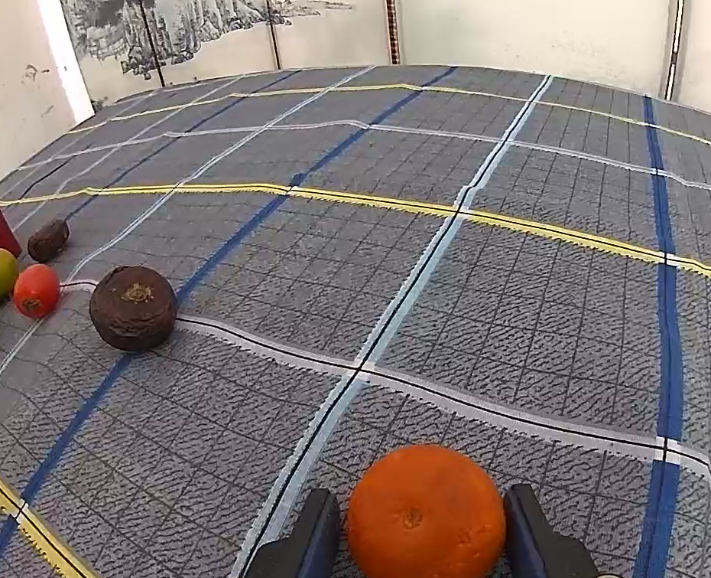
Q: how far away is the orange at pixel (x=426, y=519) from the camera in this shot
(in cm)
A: Somewhere near 8.9 cm.
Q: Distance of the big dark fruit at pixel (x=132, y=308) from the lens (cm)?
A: Maybe 18.2 cm.
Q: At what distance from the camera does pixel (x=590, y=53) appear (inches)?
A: About 25.5 in.
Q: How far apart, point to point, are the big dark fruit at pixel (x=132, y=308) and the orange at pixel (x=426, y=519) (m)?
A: approx 0.149 m
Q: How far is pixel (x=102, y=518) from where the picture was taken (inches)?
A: The camera is 5.1 in from pixel (x=102, y=518).
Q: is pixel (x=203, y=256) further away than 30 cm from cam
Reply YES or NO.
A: NO
